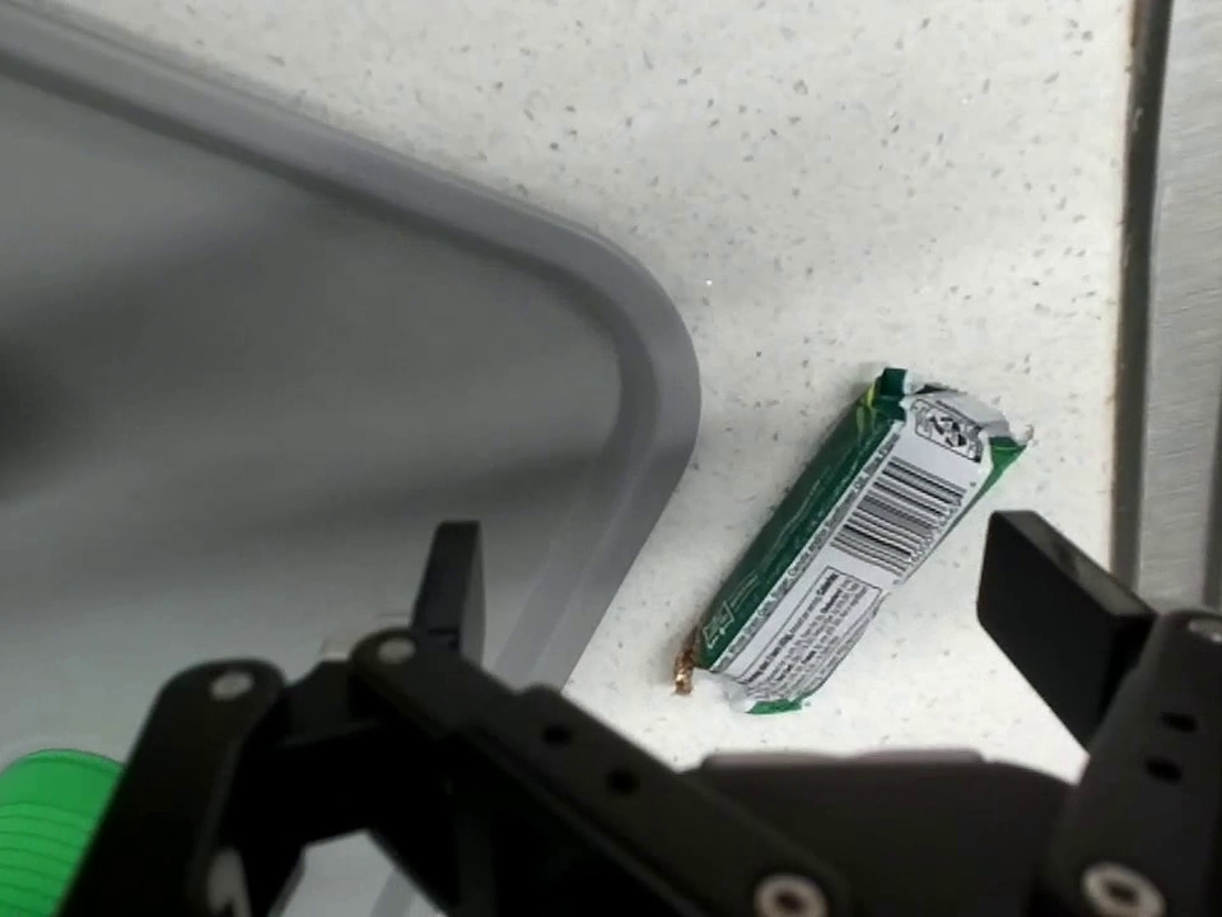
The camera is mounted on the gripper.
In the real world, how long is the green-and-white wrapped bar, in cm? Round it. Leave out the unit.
11
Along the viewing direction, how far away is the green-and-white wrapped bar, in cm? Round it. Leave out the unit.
26
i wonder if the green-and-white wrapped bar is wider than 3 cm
yes
